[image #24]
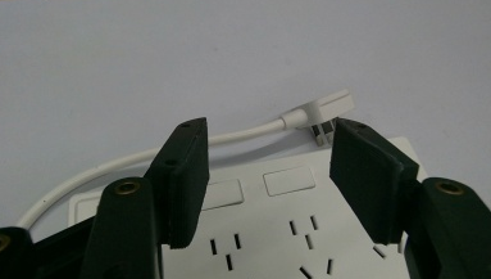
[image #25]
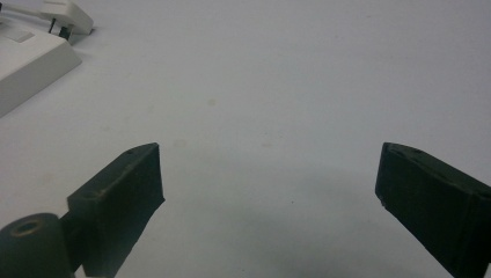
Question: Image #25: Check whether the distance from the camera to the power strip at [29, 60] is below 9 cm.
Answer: No

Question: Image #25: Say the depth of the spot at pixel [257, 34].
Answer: 25.2 cm

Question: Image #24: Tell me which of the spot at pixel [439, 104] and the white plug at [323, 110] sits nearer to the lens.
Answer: The white plug at [323, 110]

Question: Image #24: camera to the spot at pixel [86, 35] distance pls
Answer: 23.4 cm

